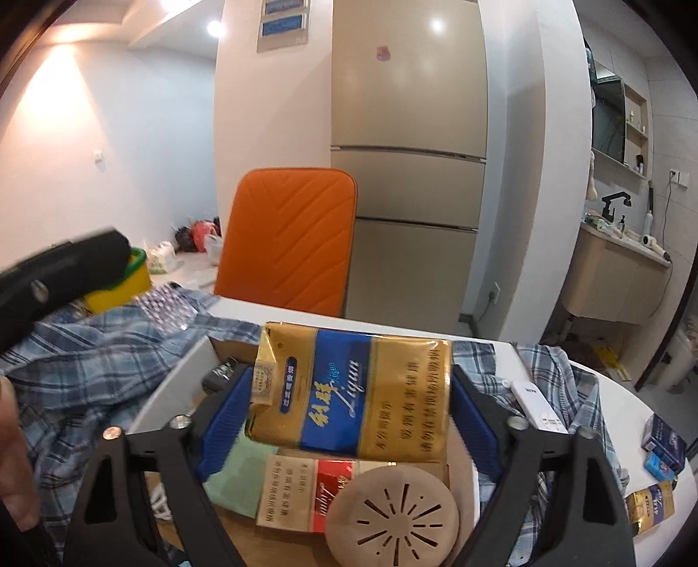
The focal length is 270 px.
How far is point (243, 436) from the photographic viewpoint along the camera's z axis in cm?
17.2

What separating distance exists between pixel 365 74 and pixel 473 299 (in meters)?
1.320

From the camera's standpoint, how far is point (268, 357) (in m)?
0.103

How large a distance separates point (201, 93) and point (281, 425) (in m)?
3.549

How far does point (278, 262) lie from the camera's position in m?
0.552

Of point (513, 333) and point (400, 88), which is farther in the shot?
point (513, 333)

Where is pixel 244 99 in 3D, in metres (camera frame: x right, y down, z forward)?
(-0.608, -1.138, 1.170)

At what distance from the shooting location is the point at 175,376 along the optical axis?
18.8 centimetres

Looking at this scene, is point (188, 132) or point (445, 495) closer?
point (445, 495)

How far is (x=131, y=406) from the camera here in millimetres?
188

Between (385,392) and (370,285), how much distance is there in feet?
3.019

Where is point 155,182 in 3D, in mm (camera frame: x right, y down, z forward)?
(-1995, -1155, 2046)

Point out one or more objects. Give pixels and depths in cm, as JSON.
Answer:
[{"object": "round beige perforated disc", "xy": [391, 514], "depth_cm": 11.2}, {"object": "open cardboard box", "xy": [174, 384], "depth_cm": 18.5}]

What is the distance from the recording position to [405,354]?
0.100 meters

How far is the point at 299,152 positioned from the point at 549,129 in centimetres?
121.2

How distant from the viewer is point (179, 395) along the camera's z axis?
0.623ft

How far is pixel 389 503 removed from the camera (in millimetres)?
116

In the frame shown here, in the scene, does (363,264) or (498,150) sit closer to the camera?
(363,264)
